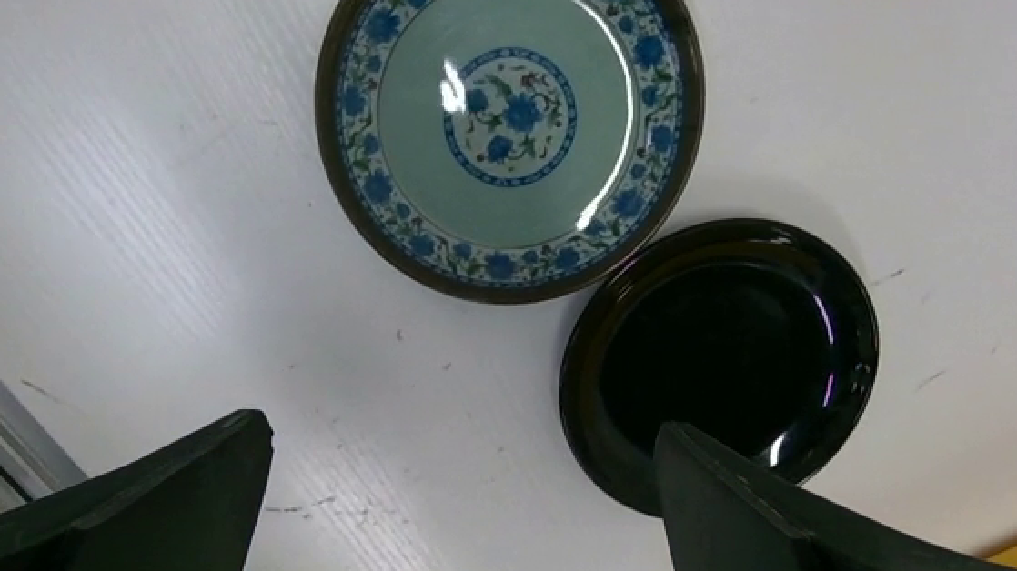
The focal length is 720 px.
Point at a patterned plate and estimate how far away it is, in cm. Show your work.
Location: (510, 70)
Endpoints: (317, 104), (701, 104)
Size in the image = 701 - 317 = 384 px
Actual size: about 14.9 cm
Depth = focal length * actual size / size in the image = 720 * 14.9 / 384 = 27.9 cm
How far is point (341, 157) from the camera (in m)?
0.276
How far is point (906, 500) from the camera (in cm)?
38.0
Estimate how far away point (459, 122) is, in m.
0.285
